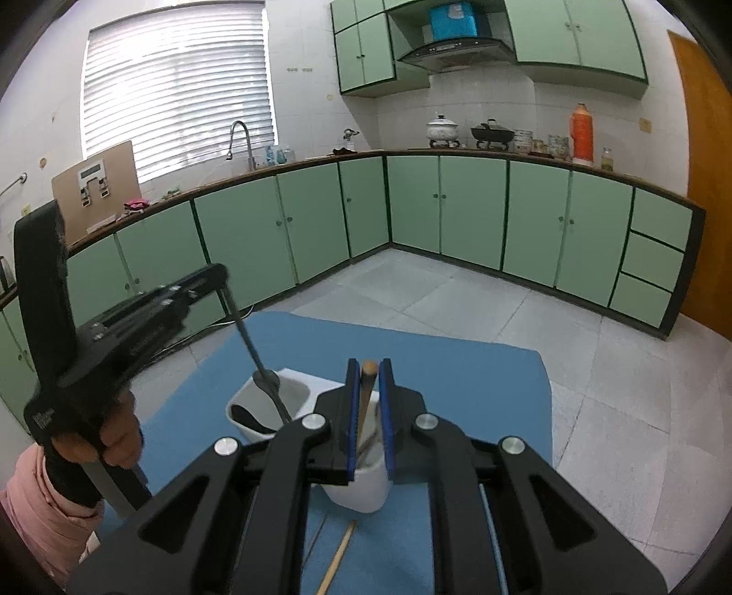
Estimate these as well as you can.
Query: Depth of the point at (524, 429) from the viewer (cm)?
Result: 28.6 centimeters.
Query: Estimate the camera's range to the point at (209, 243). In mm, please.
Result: 1238 millimeters.
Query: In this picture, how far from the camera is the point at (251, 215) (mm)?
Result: 1341 millimeters.
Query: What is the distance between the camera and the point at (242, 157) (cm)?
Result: 160.1 centimeters.
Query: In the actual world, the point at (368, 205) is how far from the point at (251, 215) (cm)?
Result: 87.3 centimeters.
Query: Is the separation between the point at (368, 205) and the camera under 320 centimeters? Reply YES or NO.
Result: YES.
